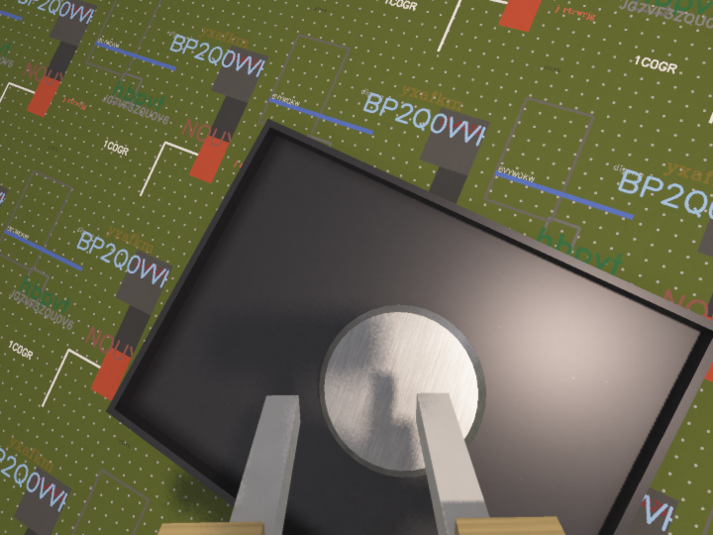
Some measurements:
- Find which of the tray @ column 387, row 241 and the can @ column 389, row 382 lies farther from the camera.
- The tray is more distant.
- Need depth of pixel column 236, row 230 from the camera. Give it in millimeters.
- The depth is 304 mm.
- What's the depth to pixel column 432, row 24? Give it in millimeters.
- It's 300 mm away.
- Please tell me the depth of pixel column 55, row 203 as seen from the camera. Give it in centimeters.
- I'd say 34.2 cm.
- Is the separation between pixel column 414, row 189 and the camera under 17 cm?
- no
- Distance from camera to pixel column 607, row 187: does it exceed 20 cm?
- yes
